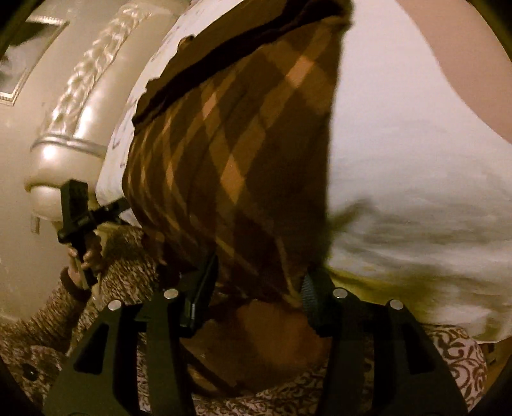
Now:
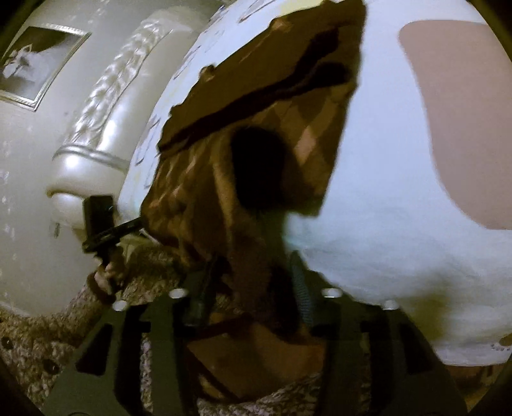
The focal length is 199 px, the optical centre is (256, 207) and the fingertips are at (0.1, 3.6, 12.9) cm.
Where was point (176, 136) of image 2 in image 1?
[151, 102]
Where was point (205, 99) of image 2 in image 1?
[184, 59]
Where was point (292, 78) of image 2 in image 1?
[280, 20]
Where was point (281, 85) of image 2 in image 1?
[269, 27]
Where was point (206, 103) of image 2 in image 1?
[185, 59]
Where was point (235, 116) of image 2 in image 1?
[217, 68]
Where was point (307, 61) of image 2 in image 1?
[295, 4]
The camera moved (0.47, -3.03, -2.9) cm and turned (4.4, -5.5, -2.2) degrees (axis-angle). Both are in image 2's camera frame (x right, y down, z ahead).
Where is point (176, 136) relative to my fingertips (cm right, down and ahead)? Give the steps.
Match in image 1: (151, 102)
Lens distortion: too large to triangulate
Estimated depth ≈ 28.2 cm
Right of the camera ≈ -12.7 cm
Down from the camera ≈ -11.3 cm
From the fingertips = (right, down, depth) - fingertips = (-12.7, -11.3, 28.2) - (0.1, 3.6, 12.9) = (-12.8, -14.9, 15.3) cm
Between the fingers? no
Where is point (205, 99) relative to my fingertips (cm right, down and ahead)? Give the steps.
Match in image 1: (184, 59)
Lens distortion: too large to triangulate
Estimated depth ≈ 24.3 cm
Right of the camera ≈ -7.1 cm
Down from the camera ≈ -15.2 cm
From the fingertips = (right, down, depth) - fingertips = (-7.1, -15.2, 24.3) - (0.1, 3.6, 12.9) = (-7.2, -18.8, 11.4) cm
Between the fingers? no
